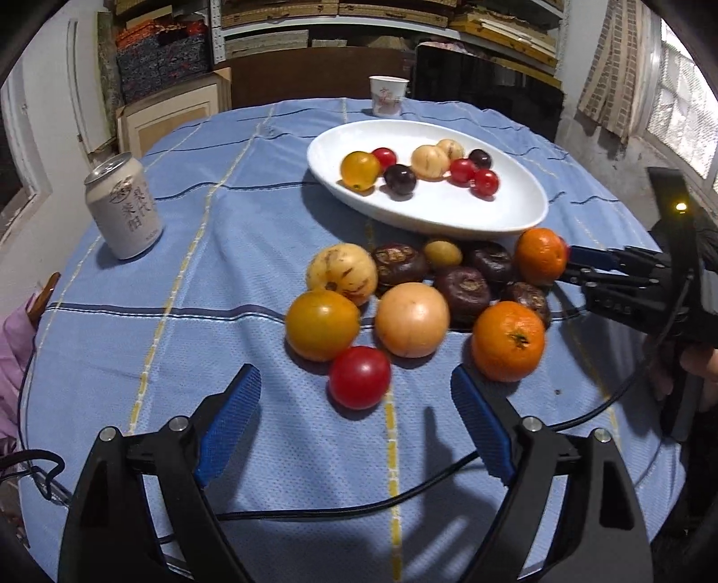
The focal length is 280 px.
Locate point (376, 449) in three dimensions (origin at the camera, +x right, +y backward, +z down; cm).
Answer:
(1.1, -12.2, 7.7)

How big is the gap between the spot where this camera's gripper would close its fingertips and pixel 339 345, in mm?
13

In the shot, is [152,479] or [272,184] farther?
[272,184]

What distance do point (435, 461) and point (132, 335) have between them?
0.211 meters

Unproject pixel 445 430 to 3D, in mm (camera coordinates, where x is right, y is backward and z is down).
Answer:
(48, -127, 71)

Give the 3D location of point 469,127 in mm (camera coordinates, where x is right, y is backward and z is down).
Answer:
(239, -465, -353)

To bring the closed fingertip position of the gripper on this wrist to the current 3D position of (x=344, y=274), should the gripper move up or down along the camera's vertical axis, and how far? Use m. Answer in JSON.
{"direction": "up", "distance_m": 0.046}

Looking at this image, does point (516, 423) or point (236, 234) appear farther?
point (236, 234)

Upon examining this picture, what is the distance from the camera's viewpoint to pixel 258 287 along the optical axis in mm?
177

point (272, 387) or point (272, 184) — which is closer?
point (272, 387)

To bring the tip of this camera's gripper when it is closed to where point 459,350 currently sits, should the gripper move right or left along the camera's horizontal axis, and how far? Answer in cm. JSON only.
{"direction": "right", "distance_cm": 6.4}

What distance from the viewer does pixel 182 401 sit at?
128mm

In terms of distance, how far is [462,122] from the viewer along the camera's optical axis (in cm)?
48.1

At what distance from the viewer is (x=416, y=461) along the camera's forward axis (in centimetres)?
11.7

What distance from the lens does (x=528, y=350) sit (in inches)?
4.70

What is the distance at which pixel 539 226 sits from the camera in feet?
0.827

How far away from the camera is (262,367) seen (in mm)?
145

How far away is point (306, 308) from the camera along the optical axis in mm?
134

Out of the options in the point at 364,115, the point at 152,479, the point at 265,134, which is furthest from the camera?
the point at 364,115

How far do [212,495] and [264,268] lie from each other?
151 millimetres

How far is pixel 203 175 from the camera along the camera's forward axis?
28.6 centimetres

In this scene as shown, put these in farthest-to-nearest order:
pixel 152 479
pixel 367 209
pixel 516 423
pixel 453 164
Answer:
1. pixel 453 164
2. pixel 367 209
3. pixel 152 479
4. pixel 516 423

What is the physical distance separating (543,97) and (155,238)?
1861mm

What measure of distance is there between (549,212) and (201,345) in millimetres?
387

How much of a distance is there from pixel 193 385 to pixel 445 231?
7.48 inches

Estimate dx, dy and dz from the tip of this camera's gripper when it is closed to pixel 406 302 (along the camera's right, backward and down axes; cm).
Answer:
(2.8, -1.6, -3.1)

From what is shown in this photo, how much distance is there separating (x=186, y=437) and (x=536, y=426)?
0.351 feet
